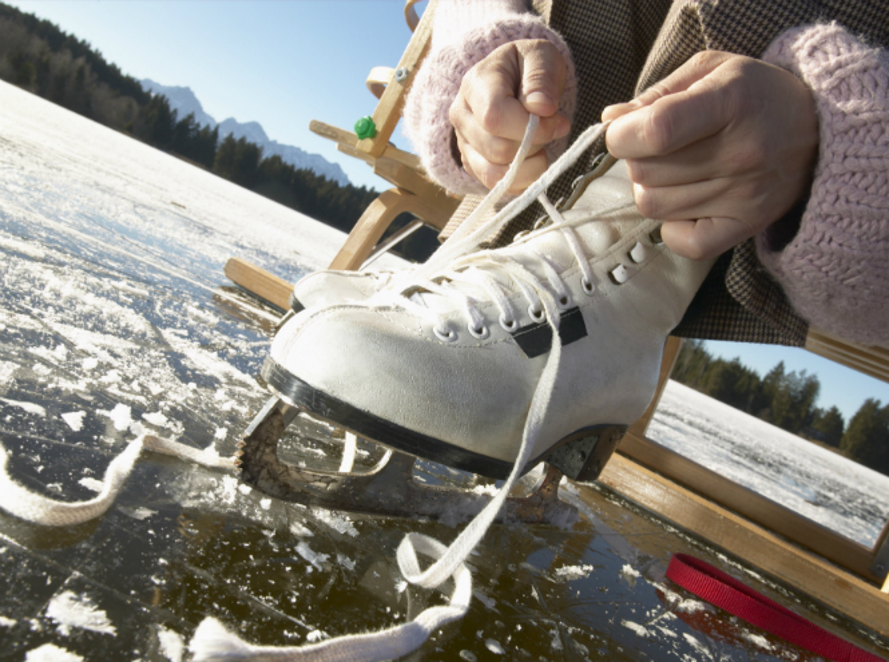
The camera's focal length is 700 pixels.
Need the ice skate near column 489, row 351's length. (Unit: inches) 13.3 in or so.
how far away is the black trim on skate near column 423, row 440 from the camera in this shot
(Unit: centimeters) 42.1 cm or so.
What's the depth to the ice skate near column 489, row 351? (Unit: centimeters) 45.2 cm or so.
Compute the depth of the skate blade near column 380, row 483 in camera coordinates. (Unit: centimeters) The depth is 46.5 cm.
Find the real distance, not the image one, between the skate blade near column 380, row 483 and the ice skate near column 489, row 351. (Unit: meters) Around 0.115 m, point to point.
